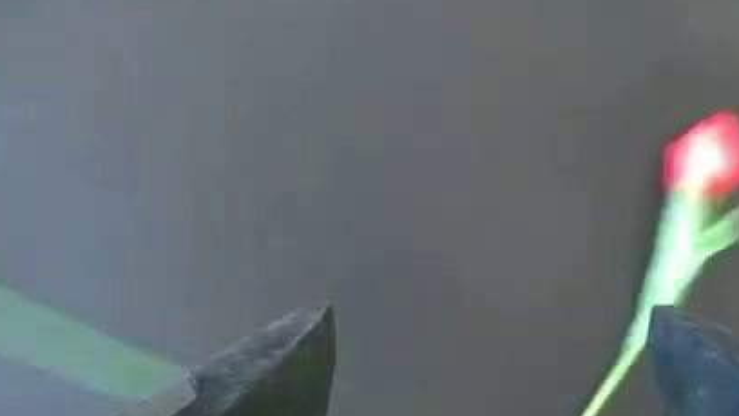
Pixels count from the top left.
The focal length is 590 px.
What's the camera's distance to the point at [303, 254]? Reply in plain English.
The picture puts the point at [303, 254] at a depth of 0.307 m.
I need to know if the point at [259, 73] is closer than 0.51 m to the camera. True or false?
true
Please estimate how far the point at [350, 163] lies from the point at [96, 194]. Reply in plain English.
In the real scene, the point at [350, 163] and the point at [96, 194] are separated by 0.123 m, point to point.
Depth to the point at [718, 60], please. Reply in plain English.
The distance between the lens and the point at [718, 60] is 0.347 m.
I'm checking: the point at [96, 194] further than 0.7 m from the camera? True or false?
false
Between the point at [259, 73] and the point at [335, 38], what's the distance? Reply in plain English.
Straight-line distance, the point at [259, 73] to the point at [335, 38]: 0.044 m.
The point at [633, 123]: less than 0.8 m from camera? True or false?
true
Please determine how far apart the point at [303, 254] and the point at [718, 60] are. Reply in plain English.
The distance separating the point at [303, 254] and the point at [718, 60] is roughly 0.281 m.
